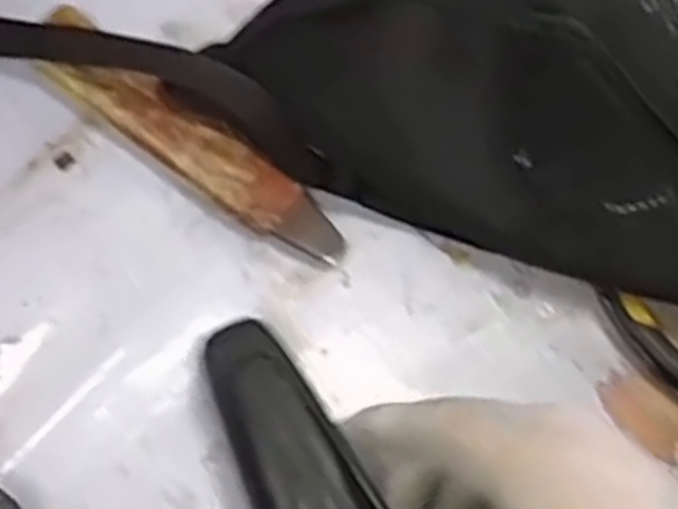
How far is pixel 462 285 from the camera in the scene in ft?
1.60

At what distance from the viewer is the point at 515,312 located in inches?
19.31

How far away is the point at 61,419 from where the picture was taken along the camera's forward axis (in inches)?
17.00

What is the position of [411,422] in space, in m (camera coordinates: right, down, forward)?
(0.026, 0.064, 0.408)

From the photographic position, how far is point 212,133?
0.47 meters

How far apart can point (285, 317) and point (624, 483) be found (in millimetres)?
156

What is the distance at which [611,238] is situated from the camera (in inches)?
18.57

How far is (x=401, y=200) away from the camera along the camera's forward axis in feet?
1.59

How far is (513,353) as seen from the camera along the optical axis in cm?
48.0

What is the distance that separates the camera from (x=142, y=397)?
44.3 centimetres

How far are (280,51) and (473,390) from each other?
178 mm

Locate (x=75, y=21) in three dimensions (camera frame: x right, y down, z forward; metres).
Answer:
(-0.135, -0.120, 0.490)

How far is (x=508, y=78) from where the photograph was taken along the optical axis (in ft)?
1.49

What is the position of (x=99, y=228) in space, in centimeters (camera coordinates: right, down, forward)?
(-11.4, -1.2, 46.4)

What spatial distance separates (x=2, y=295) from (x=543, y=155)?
0.833 ft

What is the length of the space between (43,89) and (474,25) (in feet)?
0.69

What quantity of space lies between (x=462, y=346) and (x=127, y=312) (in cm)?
15.4

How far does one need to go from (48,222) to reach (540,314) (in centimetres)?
23.5
